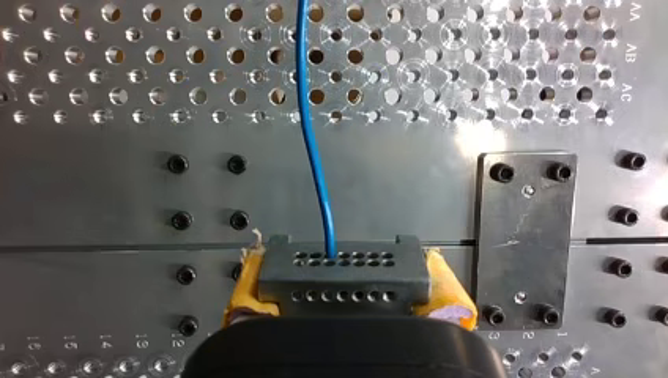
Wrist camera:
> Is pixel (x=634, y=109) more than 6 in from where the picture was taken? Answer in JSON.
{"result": true}
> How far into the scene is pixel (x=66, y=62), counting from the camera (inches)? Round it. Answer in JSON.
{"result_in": 9}
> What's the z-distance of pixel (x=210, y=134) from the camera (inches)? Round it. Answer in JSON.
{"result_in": 10}
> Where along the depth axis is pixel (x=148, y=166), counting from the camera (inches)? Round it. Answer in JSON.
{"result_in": 10}
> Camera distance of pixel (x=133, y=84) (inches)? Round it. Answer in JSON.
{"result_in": 9}
